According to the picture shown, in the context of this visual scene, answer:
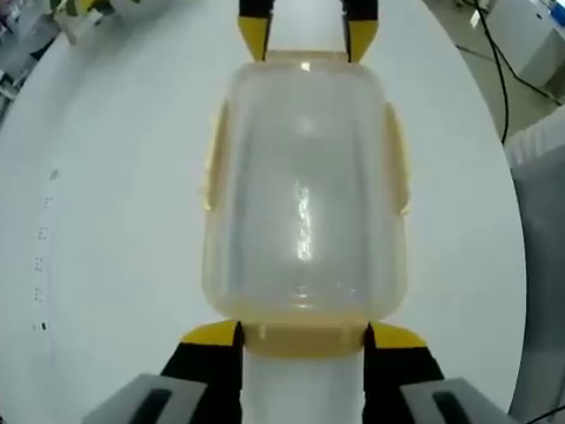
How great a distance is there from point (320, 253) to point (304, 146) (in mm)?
76

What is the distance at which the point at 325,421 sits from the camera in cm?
15.3

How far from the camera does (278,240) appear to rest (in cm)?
16.3

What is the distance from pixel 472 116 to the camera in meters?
0.222

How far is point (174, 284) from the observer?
0.196 metres

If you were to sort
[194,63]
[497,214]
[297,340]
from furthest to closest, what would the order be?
[194,63]
[497,214]
[297,340]

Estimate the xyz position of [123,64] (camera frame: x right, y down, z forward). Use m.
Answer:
(-0.271, -0.239, 0.293)

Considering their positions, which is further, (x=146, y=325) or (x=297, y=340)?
(x=146, y=325)

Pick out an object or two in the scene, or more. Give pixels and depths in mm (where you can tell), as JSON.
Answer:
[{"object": "yellow end latch", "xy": [301, 340], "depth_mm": 104}, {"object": "round white table", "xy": [85, 210]}, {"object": "clear plastic container", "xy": [304, 181]}]

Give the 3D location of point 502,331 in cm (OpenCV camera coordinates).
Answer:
(21.9, 12.5, 15.5)

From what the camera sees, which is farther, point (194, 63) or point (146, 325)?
point (194, 63)

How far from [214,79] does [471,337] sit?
1.269 feet

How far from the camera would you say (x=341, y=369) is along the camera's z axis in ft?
0.548

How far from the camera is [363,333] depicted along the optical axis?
9.6cm

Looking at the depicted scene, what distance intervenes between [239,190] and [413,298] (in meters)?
0.165

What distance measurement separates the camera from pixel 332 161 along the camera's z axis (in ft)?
0.562

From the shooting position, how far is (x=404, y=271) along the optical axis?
18.4cm

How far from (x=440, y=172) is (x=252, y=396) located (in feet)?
0.879
